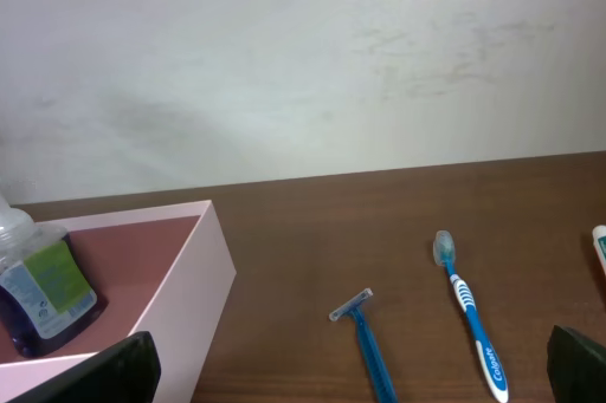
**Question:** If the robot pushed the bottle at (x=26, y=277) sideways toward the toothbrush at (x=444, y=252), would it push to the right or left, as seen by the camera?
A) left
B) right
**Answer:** B) right

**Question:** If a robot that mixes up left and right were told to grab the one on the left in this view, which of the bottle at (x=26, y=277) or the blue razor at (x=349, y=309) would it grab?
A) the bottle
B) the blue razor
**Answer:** B) the blue razor

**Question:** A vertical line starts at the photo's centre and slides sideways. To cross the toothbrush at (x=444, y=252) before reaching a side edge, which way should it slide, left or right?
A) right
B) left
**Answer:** A) right

